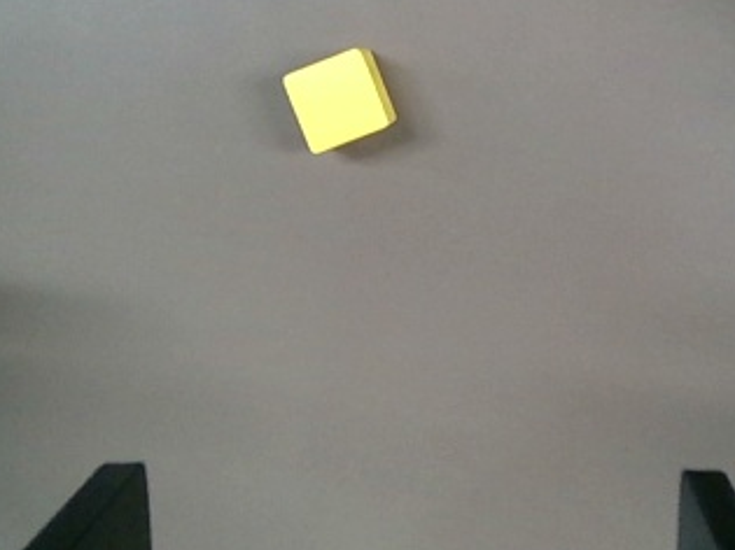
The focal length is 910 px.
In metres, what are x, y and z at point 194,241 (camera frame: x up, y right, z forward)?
(0.023, -0.111, 0.608)

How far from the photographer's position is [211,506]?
651 millimetres

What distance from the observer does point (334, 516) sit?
2.099 ft

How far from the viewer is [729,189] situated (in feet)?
1.806

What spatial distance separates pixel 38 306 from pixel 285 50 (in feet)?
0.782

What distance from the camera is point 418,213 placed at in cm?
58.2

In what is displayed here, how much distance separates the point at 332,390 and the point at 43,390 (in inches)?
7.68

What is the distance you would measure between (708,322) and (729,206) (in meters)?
0.078

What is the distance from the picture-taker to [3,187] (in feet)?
2.023

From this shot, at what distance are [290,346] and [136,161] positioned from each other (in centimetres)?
15.6

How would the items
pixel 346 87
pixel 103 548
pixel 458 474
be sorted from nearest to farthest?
pixel 103 548 < pixel 346 87 < pixel 458 474

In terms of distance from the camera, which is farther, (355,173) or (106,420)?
(106,420)

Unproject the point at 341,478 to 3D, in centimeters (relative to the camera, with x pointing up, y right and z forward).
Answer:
(-13.5, -1.5, 63.3)

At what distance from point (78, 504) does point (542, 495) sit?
0.508 m

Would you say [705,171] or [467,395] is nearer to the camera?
[705,171]

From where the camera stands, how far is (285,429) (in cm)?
63.0

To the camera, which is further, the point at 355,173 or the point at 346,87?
the point at 355,173

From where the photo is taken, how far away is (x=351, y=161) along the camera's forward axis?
1.905ft

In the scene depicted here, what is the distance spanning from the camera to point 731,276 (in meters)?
0.563

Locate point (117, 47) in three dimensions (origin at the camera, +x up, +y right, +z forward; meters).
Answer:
(0.145, -0.158, 0.584)

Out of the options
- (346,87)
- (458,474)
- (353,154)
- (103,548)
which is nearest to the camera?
(103,548)

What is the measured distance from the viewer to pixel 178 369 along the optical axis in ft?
2.067

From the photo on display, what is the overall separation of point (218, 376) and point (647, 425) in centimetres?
28.6
